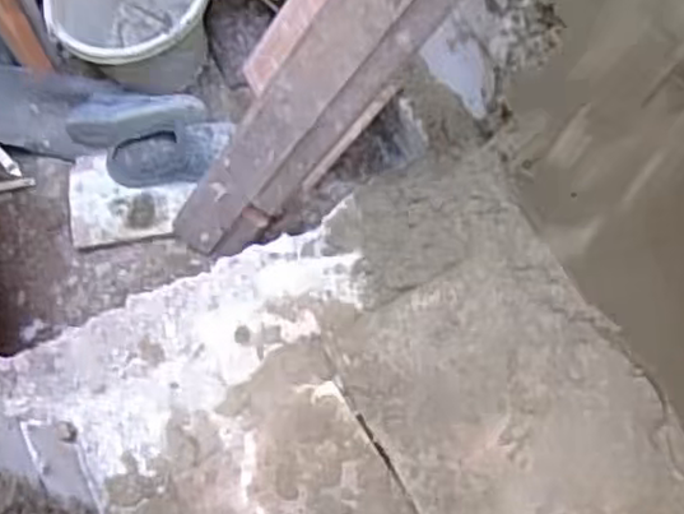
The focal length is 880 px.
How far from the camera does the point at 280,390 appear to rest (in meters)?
1.206

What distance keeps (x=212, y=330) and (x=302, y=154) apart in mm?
287

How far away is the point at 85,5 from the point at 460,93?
0.725 meters

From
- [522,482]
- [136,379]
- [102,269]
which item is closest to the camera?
[522,482]

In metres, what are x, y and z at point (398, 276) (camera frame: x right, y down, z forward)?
(0.079, 0.027, 1.267)

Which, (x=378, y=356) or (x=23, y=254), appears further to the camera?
(x=23, y=254)

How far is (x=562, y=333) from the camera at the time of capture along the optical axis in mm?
1191

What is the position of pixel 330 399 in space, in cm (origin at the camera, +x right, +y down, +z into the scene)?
(-1.6, 19.1, 118.8)

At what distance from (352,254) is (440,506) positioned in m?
0.383

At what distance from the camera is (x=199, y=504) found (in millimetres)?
1152

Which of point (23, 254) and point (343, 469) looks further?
point (23, 254)

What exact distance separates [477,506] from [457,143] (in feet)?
1.725

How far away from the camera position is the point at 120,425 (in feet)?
3.958

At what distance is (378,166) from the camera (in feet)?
5.244

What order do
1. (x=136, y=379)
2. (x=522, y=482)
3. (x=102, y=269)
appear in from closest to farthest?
(x=522, y=482) → (x=136, y=379) → (x=102, y=269)

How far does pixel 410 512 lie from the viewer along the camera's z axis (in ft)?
3.723

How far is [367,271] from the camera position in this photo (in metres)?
1.286

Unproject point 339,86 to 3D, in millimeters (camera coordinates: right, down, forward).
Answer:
(-4, -223, 1154)

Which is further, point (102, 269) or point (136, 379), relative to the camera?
point (102, 269)

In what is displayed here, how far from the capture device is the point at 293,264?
4.330 feet

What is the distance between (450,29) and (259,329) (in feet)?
1.620

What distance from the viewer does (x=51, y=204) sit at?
1.577 metres

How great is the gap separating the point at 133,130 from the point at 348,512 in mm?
786
